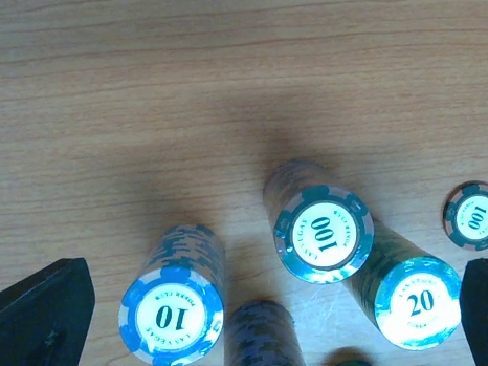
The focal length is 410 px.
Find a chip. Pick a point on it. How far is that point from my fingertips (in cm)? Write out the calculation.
Where the fingertips would meet: pixel (276, 284), depth: about 9.5 cm
Chip: pixel (171, 309), depth: about 15.6 cm
Ahead = object depth - fingertip depth = 15.6 - 9.5 = 6.1 cm
Right of the fingertips: about -4.0 cm
Down from the fingertips: about 3.2 cm
Total distance = sqrt(ahead^2 + right^2 + down^2) = sqrt(6.1^2 + (-4.0)^2 + 3.2^2) = 8.0 cm
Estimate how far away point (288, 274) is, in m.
0.23
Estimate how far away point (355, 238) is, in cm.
16.3
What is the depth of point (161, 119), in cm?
21.9
